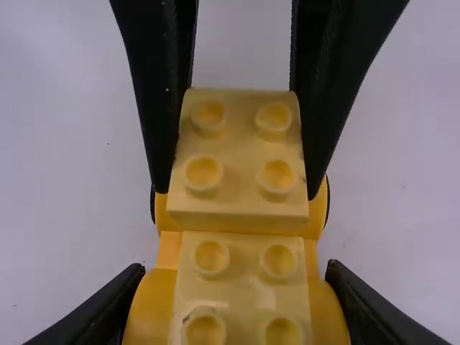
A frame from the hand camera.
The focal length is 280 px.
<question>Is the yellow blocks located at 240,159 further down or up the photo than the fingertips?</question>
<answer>up</answer>
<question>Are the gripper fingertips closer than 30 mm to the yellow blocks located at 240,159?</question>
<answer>no</answer>
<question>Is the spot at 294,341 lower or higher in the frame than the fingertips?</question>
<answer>lower</answer>
